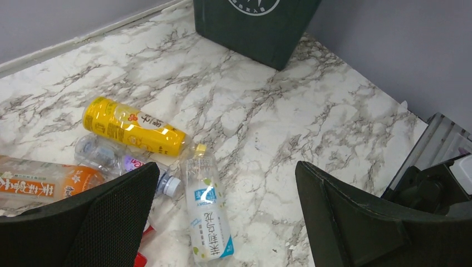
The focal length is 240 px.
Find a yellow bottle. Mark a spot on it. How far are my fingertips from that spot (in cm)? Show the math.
Where the fingertips would meet: at (226, 166), depth ≈ 14.9 cm
Yellow bottle: at (113, 119), depth ≈ 41.1 cm
Ahead = object depth - fingertip depth = 41.1 - 14.9 = 26.2 cm
Right of the fingertips ≈ -20.6 cm
Down from the fingertips ≈ -4.7 cm
Straight-line distance = sqrt(ahead^2 + right^2 + down^2) = sqrt(26.2^2 + (-20.6)^2 + (-4.7)^2) = 33.7 cm
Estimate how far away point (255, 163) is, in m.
0.488
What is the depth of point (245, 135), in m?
0.516
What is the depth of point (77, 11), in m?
0.542
